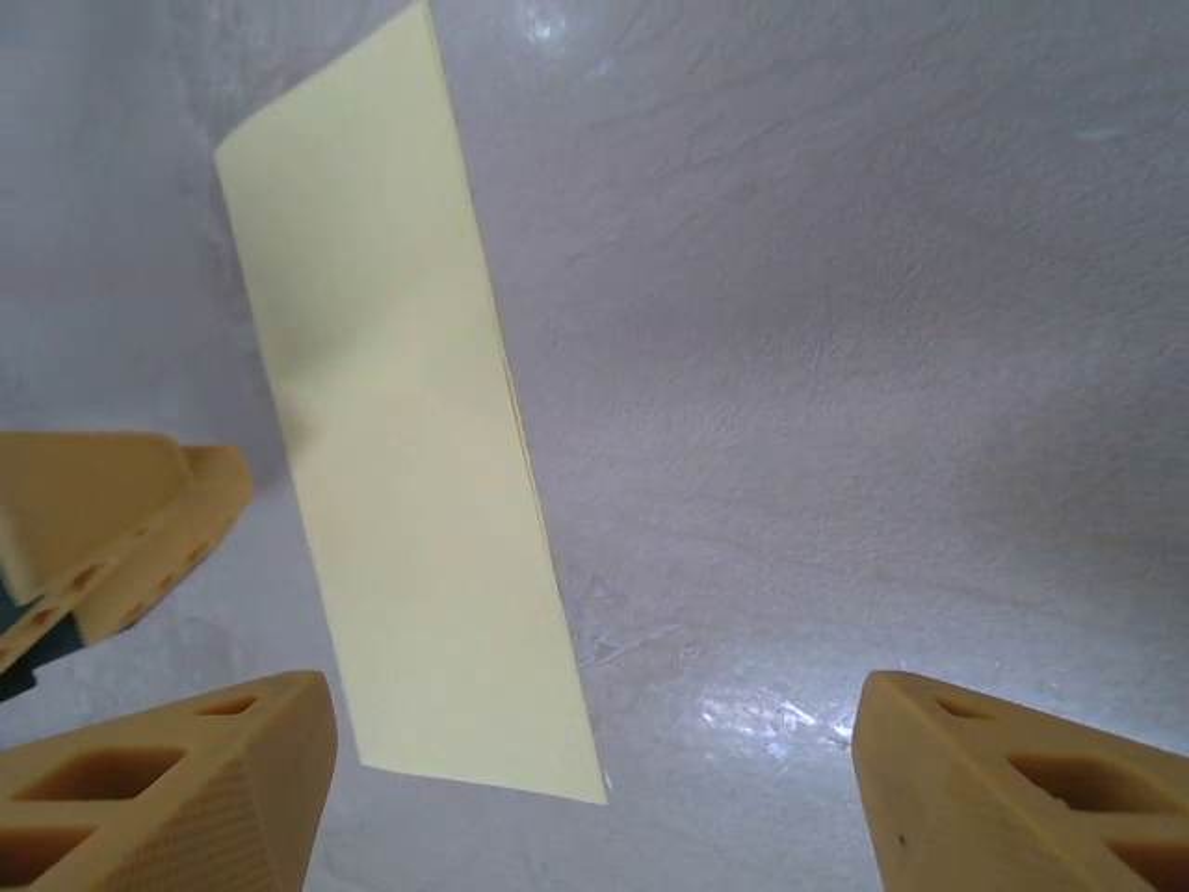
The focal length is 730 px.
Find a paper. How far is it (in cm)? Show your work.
Pixel: (344, 177)
Opposite edges: (319, 73), (484, 783)
Span in the image = √((484 − 319)² + (783 − 73)²) = 729 px
True span ≈ 20.0 cm
Distance = focal length × true span / span in the image = 730 × 20.0 / 729 = 20.0 cm
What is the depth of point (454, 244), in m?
0.177
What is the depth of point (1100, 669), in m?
0.108
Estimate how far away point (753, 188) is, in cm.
12.9
